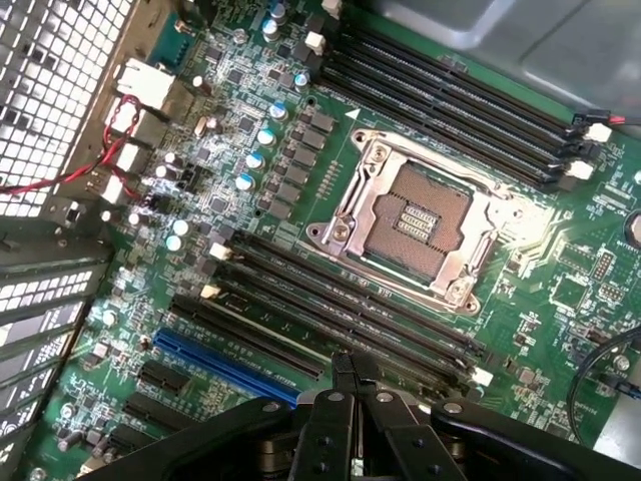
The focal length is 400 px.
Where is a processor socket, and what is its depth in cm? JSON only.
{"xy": [417, 220], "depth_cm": 21.3}
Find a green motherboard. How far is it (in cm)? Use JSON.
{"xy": [559, 278], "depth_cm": 21.2}
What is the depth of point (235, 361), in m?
0.219
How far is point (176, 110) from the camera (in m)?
0.203
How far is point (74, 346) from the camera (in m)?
0.222
